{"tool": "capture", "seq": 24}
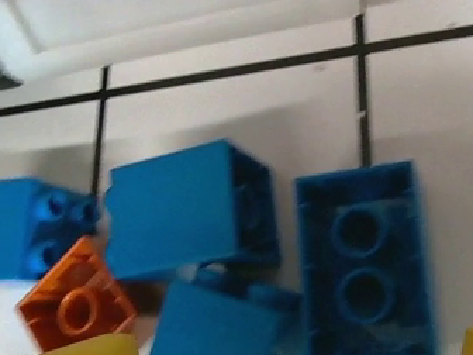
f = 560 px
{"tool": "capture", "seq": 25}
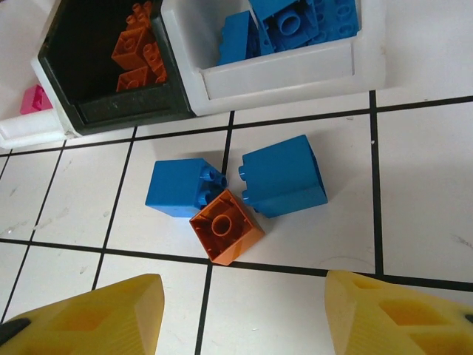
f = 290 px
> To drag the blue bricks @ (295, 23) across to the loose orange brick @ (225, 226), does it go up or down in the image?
Down
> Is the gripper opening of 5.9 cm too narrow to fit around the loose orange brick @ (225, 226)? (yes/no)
No
